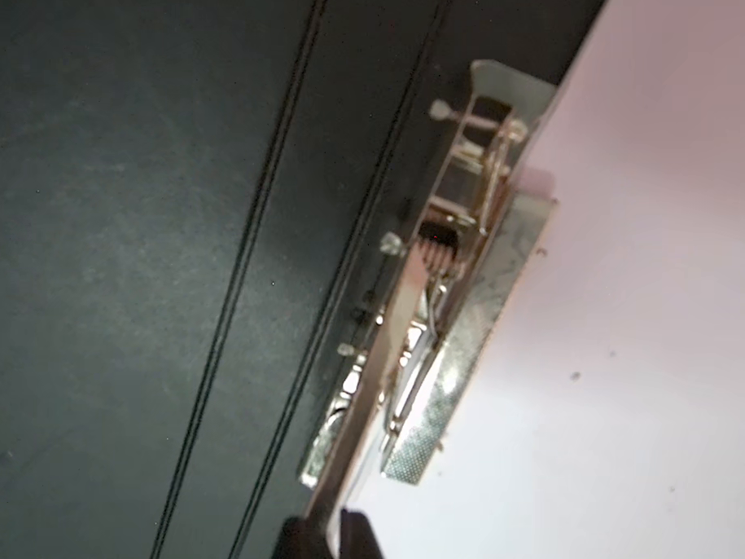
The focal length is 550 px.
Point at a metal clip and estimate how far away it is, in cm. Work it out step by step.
Position in the image: (466, 253)
Opposite edges: (377, 459), (524, 74)
Span in the image = sqrt((524 - 377)^2 + (459 - 74)^2) = 412 px
True span ≈ 8.2 cm
Depth = focal length * true span / span in the image = 550 * 8.2 / 412 = 10.9 cm
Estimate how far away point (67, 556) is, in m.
0.15
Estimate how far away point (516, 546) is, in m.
0.14
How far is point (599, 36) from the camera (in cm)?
9.0
